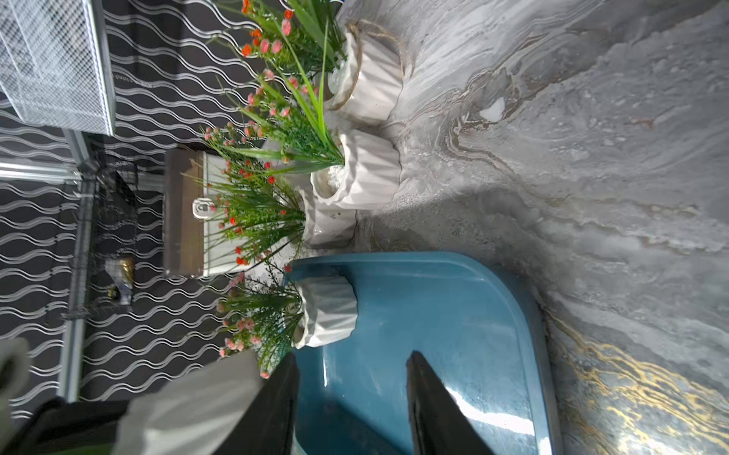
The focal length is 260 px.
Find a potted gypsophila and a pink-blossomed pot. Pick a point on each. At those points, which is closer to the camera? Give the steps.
Potted gypsophila: at (279, 316), depth ≈ 34.5 cm
Pink-blossomed pot: at (368, 90), depth ≈ 29.2 cm
Comparison: 29.2 < 34.5
Closer: pink-blossomed pot
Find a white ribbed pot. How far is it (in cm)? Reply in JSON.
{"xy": [327, 321], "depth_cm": 34.2}
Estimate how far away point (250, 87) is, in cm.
57.6
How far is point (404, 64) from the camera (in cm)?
31.3
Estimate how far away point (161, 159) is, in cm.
73.9
